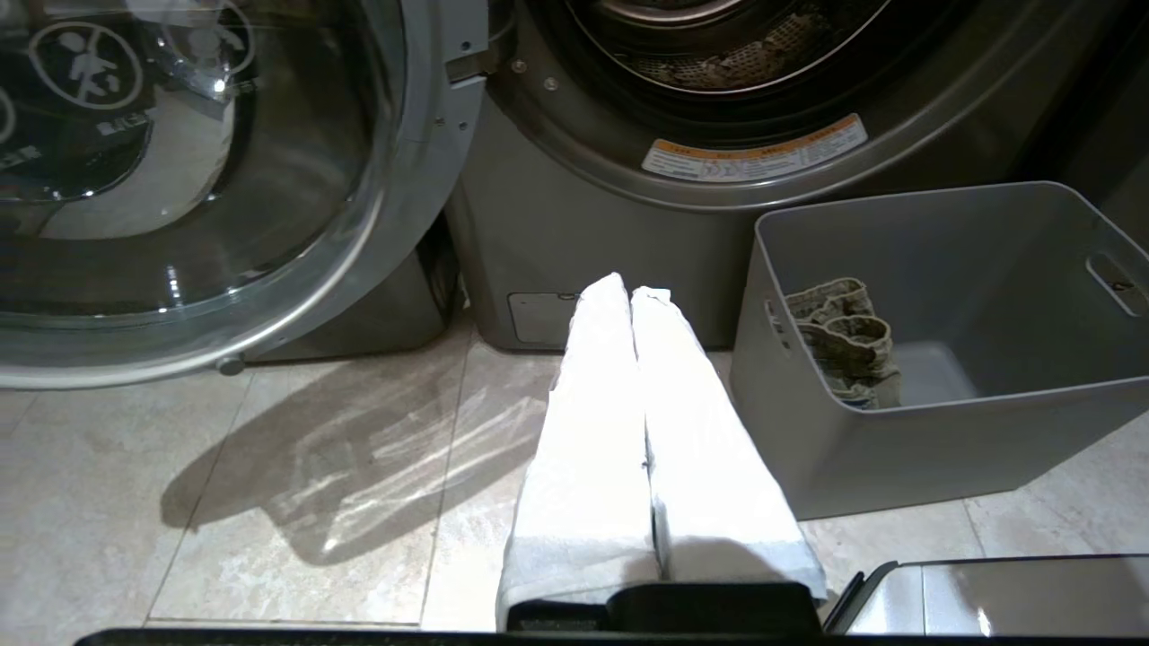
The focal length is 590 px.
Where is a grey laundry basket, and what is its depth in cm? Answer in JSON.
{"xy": [987, 263], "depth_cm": 74.0}
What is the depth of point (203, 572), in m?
0.72
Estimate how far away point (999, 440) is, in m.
0.58
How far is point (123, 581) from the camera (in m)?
0.72
